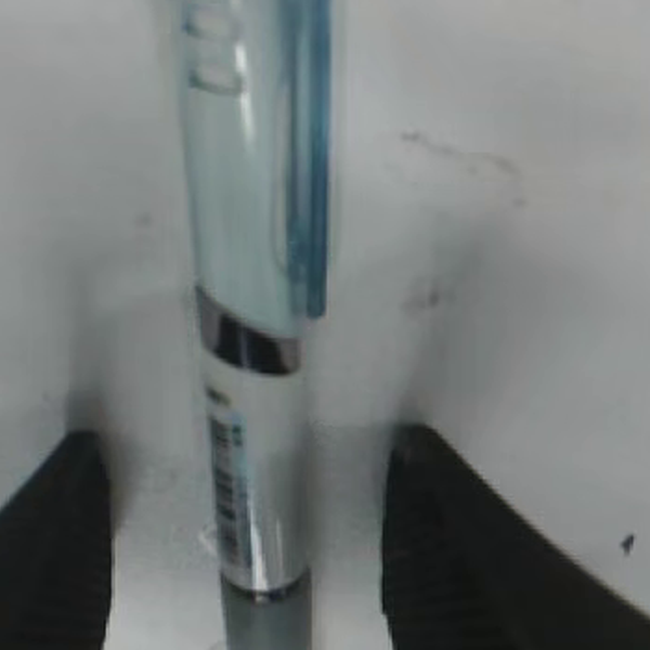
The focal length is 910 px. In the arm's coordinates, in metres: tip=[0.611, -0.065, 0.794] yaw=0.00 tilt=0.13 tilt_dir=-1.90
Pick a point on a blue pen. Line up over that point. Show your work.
Blue pen: at (251, 359)
Where the gripper would land: (241, 455)
Error right in the picture: about 0.001 m
Error up in the picture: about 0.024 m
Picture right, in the arm's axes = (cos(yaw), sin(yaw)) = (cos(0.00), sin(0.00)) = (1.000, 0.000)
Picture up, in the arm's axes = (-sin(yaw), cos(yaw)) = (0.000, 1.000)
Move = error right * picture right + error up * picture up = 0.001 * (1.000, 0.000) + 0.024 * (0.000, 1.000) = (0.001, 0.024) m
Target = tip + move = (0.611, -0.065) + (0.001, 0.024) = (0.612, -0.041) m
Distance to move = sqrt(0.001^2 + 0.024^2) = 0.024 m
Lined up before moving (within 0.02 m)? 0.024 >= 0.02, so no
